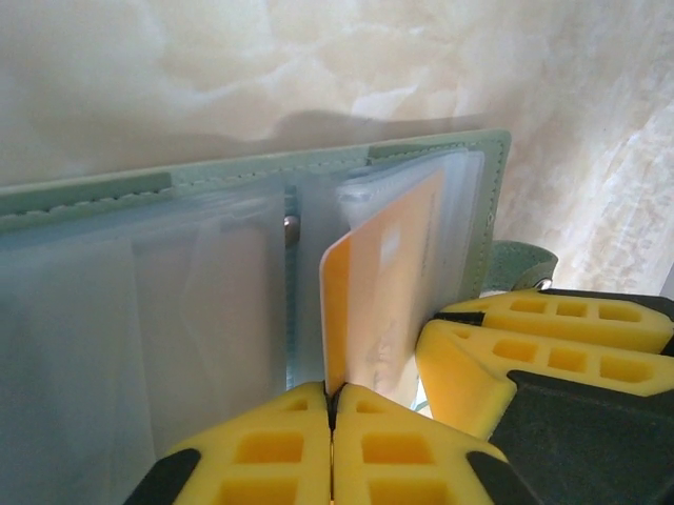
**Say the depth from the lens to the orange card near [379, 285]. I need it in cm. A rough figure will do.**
10 centimetres.

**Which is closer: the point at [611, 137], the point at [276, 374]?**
The point at [276, 374].

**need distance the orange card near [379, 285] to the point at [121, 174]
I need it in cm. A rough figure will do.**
6 centimetres.

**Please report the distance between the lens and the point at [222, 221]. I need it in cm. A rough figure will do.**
8 centimetres.

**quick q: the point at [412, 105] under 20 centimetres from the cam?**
Yep.

